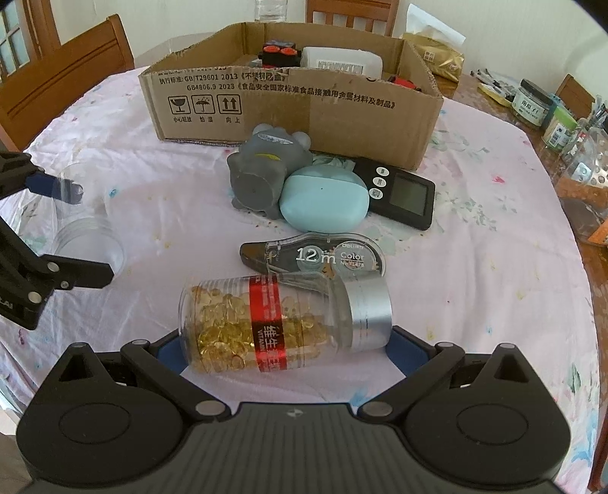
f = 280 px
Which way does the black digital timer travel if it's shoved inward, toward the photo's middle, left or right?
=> left
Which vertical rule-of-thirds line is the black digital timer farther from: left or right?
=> left
